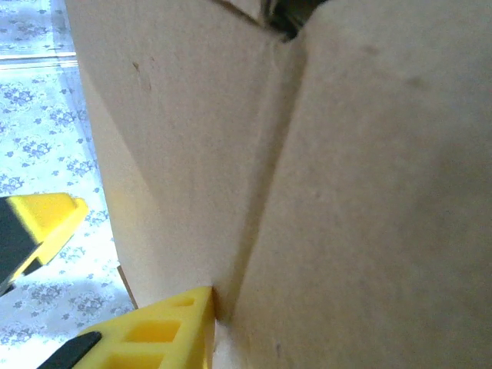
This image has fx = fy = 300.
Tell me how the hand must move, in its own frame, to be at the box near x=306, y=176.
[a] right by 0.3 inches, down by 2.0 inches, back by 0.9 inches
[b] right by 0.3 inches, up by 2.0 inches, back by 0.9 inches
b
